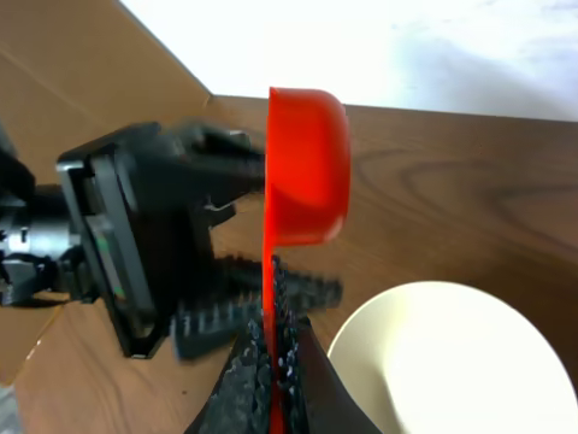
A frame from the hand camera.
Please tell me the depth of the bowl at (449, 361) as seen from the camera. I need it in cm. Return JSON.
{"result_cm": 33.5}
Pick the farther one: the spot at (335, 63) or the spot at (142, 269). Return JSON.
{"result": "spot at (335, 63)"}
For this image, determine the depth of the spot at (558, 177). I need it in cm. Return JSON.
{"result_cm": 40.3}
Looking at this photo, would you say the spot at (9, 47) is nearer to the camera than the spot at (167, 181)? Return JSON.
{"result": false}
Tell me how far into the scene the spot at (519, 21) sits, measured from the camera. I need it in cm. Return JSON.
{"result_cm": 35.4}
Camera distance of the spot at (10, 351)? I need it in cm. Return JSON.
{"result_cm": 82.5}
